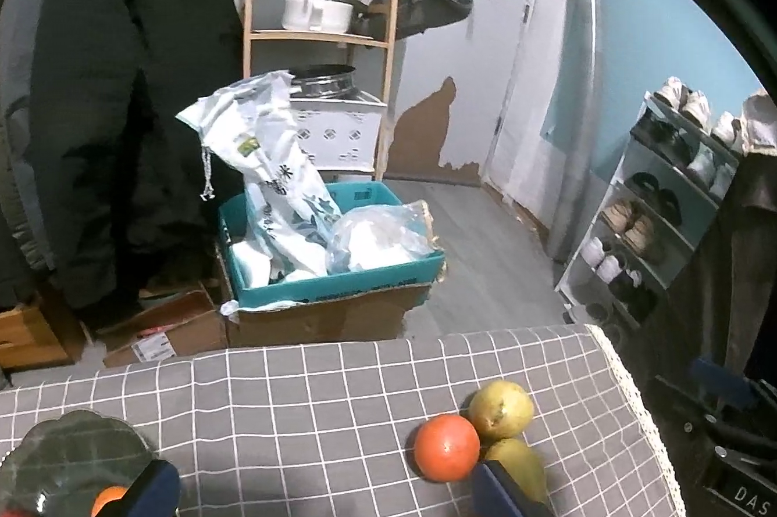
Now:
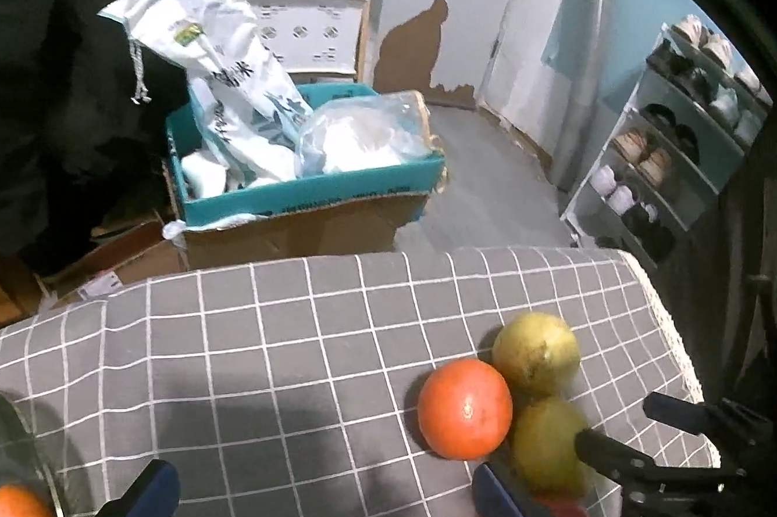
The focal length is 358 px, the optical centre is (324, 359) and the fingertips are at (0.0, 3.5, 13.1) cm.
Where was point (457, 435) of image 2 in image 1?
[440, 465]
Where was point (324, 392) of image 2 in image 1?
[351, 435]
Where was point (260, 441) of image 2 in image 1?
[307, 466]
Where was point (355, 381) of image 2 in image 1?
[372, 429]
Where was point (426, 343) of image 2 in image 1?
[422, 404]
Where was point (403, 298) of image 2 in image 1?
[406, 373]
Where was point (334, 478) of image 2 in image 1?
[356, 492]
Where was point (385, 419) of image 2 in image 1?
[392, 455]
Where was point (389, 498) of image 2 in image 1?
[394, 507]
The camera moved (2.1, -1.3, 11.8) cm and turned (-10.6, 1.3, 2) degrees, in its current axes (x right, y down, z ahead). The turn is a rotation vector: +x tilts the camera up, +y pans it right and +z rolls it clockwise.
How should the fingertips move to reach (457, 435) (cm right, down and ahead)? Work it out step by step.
Same point in image 1: (440, 465)
Lens distortion: too large to triangulate
Estimated depth ≈ 20.0 cm
Right of the camera ≈ 8.0 cm
Down from the camera ≈ 4.5 cm
From the fingertips = (right, down, depth) - fingertips = (8.0, 4.5, 20.0) - (0.0, 3.5, 13.1) = (8.0, 1.0, 6.9) cm
Between the fingers? no
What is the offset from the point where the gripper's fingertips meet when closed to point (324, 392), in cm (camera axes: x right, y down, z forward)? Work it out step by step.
Same point in image 1: (351, 435)
Lens distortion: too large to triangulate
Estimated depth ≈ 24.5 cm
Right of the camera = (x - centre x) × depth / focal length = (324 - 324) × 24.5 / 358 = 0.0 cm
Down from the camera = (y - centre y) × depth / focal length = (392 - 359) × 24.5 / 358 = 2.3 cm
From the fingertips = (right, down, depth) - fingertips = (0.0, 2.3, 24.5) - (0.0, 3.5, 13.1) = (0.0, -1.2, 11.4) cm
Between the fingers? no
